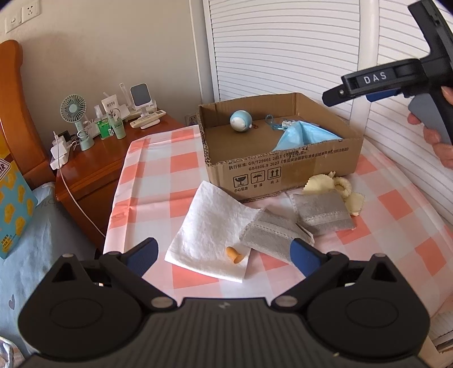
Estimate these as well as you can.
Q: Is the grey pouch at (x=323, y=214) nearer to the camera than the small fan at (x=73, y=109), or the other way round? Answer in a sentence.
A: Comparing how far the small fan at (x=73, y=109) and the grey pouch at (x=323, y=214) are from the camera, the nearer is the grey pouch.
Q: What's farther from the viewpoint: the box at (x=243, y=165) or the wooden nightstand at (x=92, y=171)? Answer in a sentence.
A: Between the box at (x=243, y=165) and the wooden nightstand at (x=92, y=171), the one lying at greater depth is the wooden nightstand.
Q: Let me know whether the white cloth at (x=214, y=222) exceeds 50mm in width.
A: yes
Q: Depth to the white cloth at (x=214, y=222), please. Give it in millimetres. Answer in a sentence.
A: The camera sees the white cloth at (x=214, y=222) at a depth of 264mm.
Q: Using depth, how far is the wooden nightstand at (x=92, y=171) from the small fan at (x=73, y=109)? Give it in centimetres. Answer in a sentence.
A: Measured point to point, the wooden nightstand at (x=92, y=171) and the small fan at (x=73, y=109) are 26.8cm apart.
